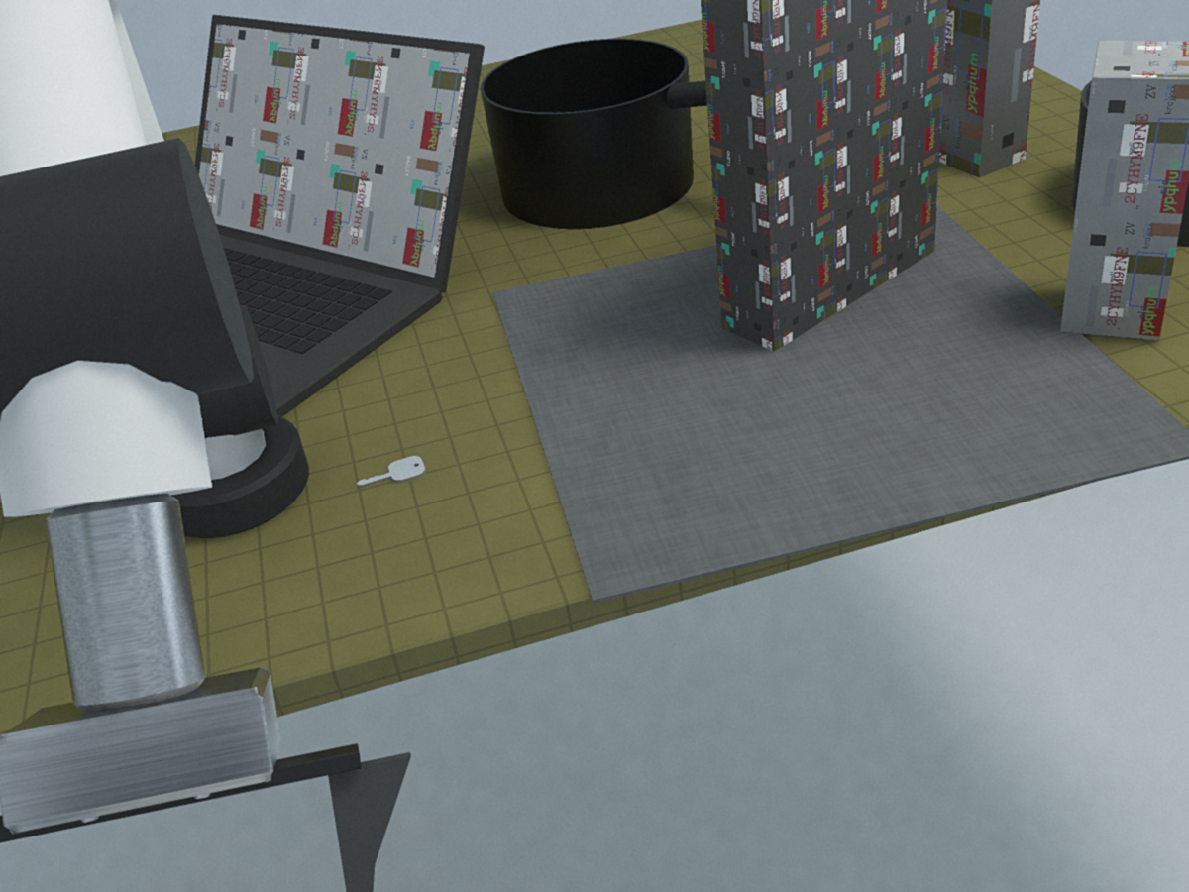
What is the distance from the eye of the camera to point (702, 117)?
4.397ft

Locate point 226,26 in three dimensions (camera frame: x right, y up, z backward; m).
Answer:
(-0.359, 0.409, -1.185)

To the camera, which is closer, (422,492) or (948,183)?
(422,492)

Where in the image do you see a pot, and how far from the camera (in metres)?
[594, 146], 1.099 metres

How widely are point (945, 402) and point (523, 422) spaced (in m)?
0.304

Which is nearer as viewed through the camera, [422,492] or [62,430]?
[62,430]

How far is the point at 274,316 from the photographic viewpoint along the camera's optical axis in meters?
1.055

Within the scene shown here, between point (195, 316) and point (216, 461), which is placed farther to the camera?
point (216, 461)

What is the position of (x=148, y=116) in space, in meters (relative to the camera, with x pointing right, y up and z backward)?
(-0.261, 0.193, -0.710)

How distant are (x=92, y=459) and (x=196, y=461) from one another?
0.116ft

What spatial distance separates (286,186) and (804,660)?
110.7cm

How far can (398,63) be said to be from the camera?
106.9cm

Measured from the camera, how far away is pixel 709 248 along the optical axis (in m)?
1.084

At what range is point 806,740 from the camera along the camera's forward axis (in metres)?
1.747

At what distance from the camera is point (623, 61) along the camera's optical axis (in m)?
1.242

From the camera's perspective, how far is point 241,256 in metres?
1.162

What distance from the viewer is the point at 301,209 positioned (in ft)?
3.758

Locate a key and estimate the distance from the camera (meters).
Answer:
(399, 472), 0.863 meters

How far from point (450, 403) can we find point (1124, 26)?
3.083 m
